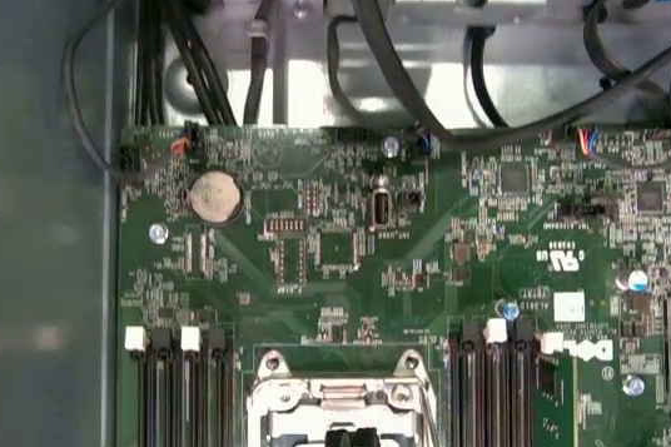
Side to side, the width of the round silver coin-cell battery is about 2.2 cm.
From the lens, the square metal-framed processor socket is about 19.7 cm away.
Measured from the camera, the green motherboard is 20.5 cm away.
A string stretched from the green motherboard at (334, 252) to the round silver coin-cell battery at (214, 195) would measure 5.4 cm.
